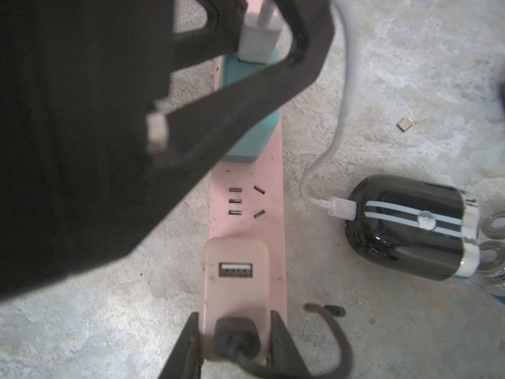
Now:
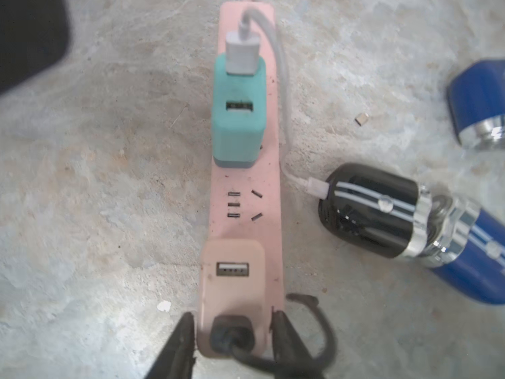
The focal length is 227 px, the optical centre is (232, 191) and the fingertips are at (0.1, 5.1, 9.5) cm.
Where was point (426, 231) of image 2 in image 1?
[480, 248]
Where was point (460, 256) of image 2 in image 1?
out of view
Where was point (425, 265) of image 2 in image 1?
[491, 293]
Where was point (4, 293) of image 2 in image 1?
[19, 328]
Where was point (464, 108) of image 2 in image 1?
out of view
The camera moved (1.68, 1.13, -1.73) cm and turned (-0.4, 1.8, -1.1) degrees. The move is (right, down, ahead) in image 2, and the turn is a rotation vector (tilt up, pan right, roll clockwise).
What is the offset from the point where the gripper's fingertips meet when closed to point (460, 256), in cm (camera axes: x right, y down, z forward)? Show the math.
In image 1: out of view, so can't triangulate
Depth by eye ≈ 15.2 cm
Right of the camera ≈ 15.4 cm
Down from the camera ≈ 4.0 cm
From the fingertips = (right, down, depth) - fingertips = (15.4, 4.0, 15.2) - (0.1, 5.1, 9.5) = (15.3, -1.1, 5.7) cm
Would closing now pinch that exact spot? no
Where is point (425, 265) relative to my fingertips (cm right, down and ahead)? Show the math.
In image 1: (491, 293)
Lens distortion: small
Without the rotation = (491, 293) rotated by (0.4, -1.8, 1.1) degrees = (473, 292)
Shift in x = 473 - 425 = 48 px
Pixels from centre = 473 - 232 = 241 px
Depth = (focal length × move right - pixels from centre × move ahead) / shift = (227 × 1.68 - 241 × (-1.73)) / 48 = (381.36 - (-416.93)) / 48 = 798.29 / 48 = 16.6 cm
Right of the camera ≈ 14.1 cm
Down from the camera ≈ 5.0 cm
From the fingertips = (right, down, depth) - fingertips = (14.1, 5.0, 16.6) - (0.1, 5.1, 9.5) = (14.0, -0.1, 7.1) cm
Would closing now pinch that exact spot? no
